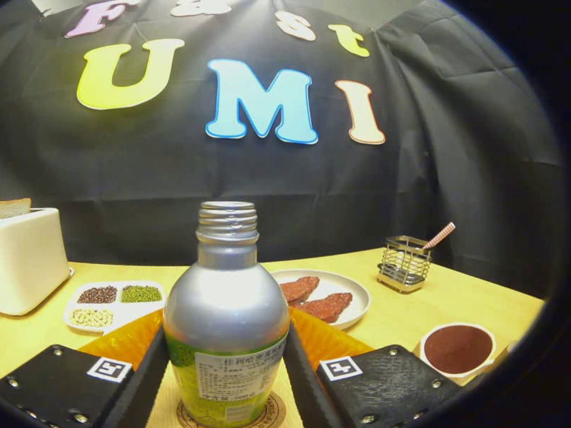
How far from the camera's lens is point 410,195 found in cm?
85.9

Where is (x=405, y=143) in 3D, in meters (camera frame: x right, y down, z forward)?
(0.517, -0.327, 0.844)

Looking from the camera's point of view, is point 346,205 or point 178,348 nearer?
point 178,348

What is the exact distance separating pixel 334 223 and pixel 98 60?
89.0 cm

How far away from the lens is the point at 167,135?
467 mm

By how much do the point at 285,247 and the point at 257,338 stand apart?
53.3 cm

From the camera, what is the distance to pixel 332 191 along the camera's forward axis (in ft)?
2.21

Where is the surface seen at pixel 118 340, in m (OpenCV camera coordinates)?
(-0.074, 0.071, 0.074)

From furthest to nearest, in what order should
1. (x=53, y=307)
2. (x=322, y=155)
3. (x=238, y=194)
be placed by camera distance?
(x=322, y=155)
(x=238, y=194)
(x=53, y=307)

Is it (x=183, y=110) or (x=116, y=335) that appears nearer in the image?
(x=116, y=335)

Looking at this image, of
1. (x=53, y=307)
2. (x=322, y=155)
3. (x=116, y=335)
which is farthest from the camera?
(x=322, y=155)

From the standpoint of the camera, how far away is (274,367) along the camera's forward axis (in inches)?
3.95

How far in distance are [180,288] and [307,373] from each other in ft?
0.23

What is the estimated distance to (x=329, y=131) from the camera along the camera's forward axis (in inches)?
26.28

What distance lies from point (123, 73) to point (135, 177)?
349 mm

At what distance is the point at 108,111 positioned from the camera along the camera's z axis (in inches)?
15.41

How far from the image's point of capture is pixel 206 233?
95 millimetres

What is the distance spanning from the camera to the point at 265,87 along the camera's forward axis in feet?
1.89

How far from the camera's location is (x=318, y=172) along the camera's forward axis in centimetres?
65.0

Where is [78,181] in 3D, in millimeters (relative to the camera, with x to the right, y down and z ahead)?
(-465, -92, 378)

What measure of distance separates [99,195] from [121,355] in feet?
1.65

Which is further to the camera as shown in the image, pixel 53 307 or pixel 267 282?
pixel 53 307

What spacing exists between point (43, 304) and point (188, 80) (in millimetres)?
652
